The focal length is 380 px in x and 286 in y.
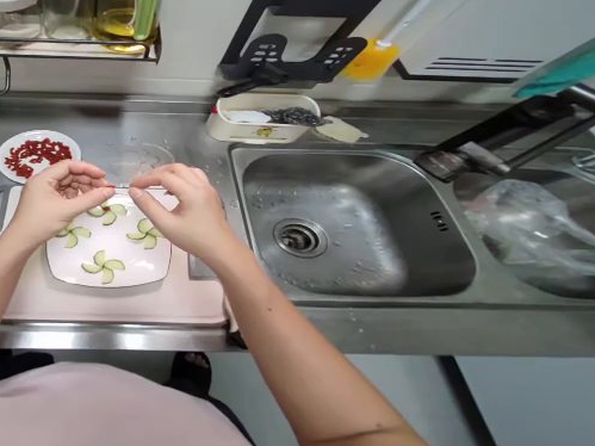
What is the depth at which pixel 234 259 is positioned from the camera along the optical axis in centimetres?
36.8

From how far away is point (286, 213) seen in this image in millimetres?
945

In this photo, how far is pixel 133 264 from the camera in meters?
0.536

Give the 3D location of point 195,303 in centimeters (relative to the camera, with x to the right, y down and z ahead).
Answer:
(-13.4, 15.5, 57.7)

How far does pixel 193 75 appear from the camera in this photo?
638 mm

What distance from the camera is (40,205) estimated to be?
300mm

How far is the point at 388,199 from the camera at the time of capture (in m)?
0.999

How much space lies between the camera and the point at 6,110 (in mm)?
552

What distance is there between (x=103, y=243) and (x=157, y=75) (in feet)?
1.373

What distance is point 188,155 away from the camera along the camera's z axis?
2.254 feet

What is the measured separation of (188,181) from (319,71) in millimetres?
386

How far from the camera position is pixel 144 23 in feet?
1.086

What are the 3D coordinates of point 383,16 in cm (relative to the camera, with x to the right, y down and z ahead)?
(12.2, -37.6, 58.5)

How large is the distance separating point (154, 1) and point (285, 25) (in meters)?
0.289

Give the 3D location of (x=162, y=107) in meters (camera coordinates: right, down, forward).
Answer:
(-0.223, -0.284, 0.680)

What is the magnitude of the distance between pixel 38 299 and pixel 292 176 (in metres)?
0.648

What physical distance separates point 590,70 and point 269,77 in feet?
1.681
